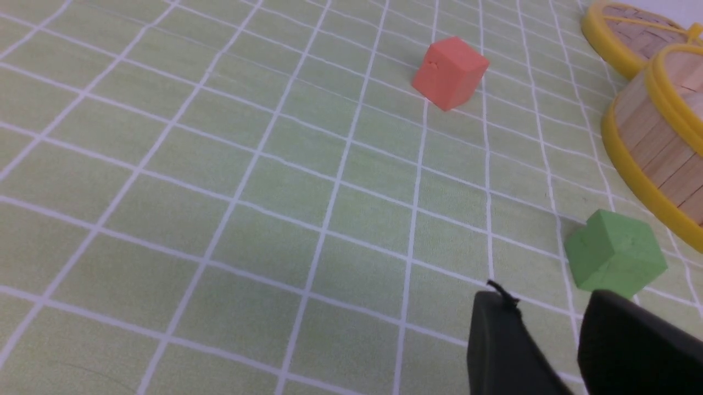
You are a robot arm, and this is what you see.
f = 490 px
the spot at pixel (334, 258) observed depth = 26.0 centimeters.
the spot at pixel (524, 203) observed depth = 34.2 centimeters.
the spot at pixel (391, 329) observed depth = 24.2 centimeters.
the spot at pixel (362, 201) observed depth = 29.4 centimeters.
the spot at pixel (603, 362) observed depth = 10.3 centimeters.
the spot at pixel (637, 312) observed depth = 10.1 centimeters.
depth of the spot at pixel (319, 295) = 24.2 centimeters.
